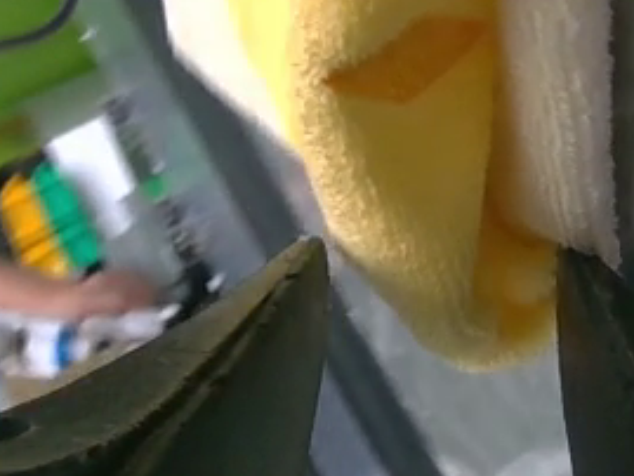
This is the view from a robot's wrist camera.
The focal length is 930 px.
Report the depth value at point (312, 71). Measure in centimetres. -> 12.6
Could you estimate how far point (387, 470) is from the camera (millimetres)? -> 444
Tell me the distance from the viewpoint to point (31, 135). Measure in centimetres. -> 136.7
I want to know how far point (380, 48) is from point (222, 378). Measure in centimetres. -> 4.8
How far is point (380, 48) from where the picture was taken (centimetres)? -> 12.0
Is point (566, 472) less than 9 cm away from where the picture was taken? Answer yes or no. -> no
